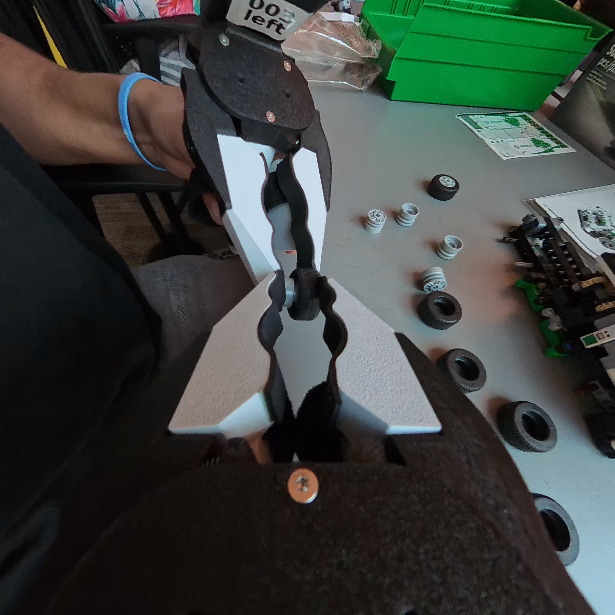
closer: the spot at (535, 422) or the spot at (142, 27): the spot at (535, 422)
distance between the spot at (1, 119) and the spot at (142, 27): 68 cm
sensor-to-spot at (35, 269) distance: 17 cm
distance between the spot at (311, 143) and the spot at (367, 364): 16 cm
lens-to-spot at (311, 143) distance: 17 cm
